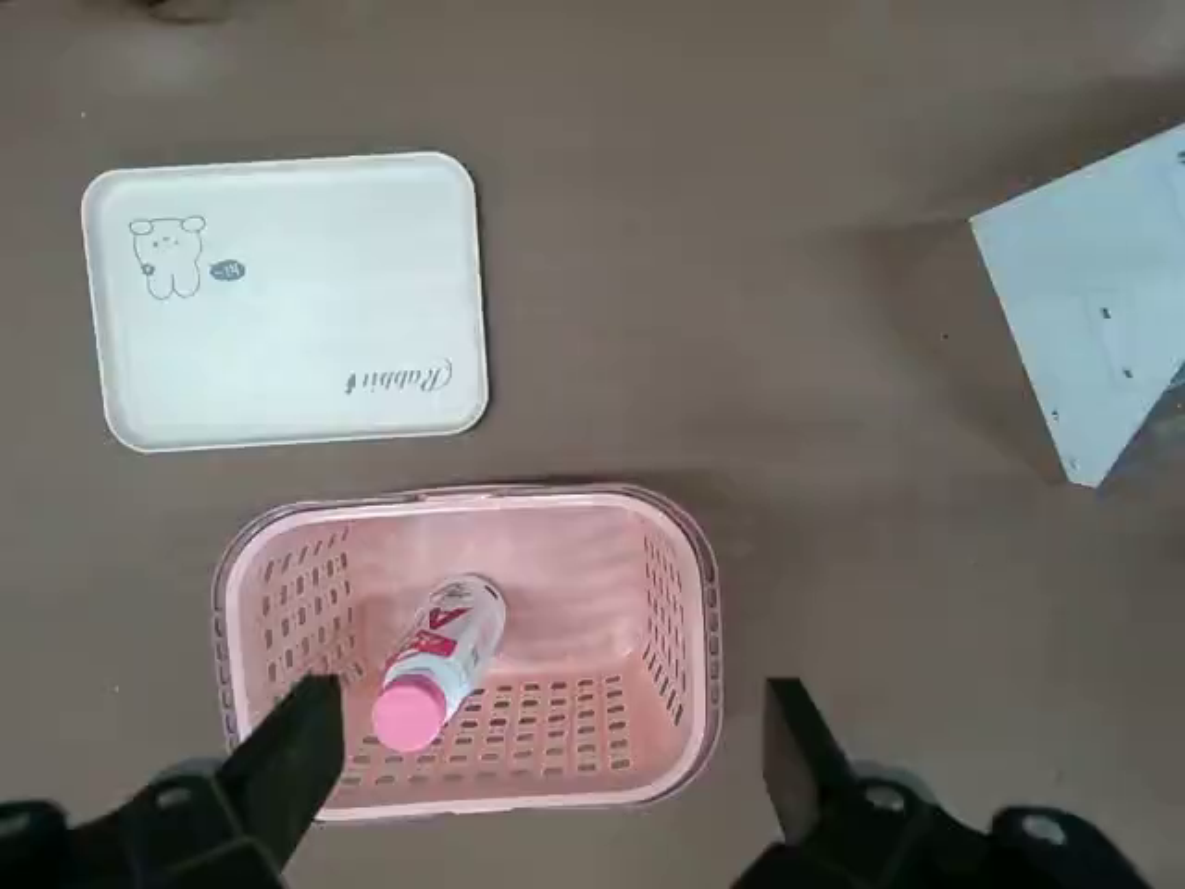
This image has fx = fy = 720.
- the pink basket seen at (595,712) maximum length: 29.8 cm
